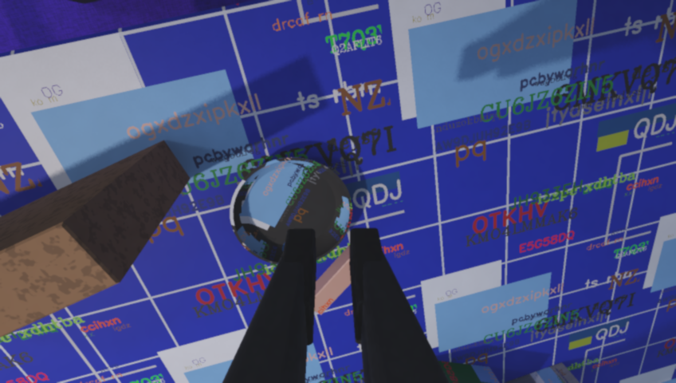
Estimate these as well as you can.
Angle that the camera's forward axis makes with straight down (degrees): 25
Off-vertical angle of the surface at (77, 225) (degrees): 0
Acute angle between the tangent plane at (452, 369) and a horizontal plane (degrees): 90
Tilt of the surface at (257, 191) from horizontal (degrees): 0
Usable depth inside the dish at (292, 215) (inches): 0.5
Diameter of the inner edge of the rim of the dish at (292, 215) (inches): 3.0
